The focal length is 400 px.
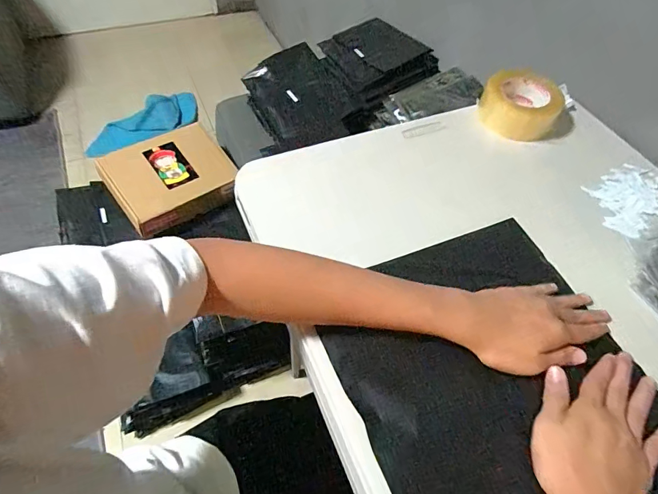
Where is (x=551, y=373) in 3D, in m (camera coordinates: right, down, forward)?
(0.215, 0.121, 0.383)

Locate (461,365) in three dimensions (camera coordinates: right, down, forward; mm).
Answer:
(128, 115, 388)

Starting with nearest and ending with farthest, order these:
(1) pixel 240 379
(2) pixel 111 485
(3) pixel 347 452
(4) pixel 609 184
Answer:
(2) pixel 111 485 < (3) pixel 347 452 < (4) pixel 609 184 < (1) pixel 240 379

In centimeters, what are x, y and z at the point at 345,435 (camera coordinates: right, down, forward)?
(1.7, 18.8, 40.3)

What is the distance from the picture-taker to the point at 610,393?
378 mm

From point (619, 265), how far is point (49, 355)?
0.58 m

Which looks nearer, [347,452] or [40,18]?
[347,452]

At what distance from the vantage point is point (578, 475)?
1.039 feet

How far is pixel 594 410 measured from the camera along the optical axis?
1.165 ft

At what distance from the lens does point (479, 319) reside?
0.37 metres

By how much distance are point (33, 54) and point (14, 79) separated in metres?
0.16

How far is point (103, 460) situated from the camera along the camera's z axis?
328 millimetres

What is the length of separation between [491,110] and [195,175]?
2.233 feet

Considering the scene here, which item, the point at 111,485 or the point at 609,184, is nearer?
the point at 111,485

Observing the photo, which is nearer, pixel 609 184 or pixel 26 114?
pixel 609 184

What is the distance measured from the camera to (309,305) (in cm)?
35.6

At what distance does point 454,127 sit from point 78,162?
150.3cm

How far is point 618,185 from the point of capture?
1.857 feet

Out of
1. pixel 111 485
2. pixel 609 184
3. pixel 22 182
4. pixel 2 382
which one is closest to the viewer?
pixel 2 382

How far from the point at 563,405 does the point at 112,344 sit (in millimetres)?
377

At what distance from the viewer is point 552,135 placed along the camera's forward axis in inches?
24.49

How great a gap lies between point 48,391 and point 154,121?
1704mm

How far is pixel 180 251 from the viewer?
33.3 cm
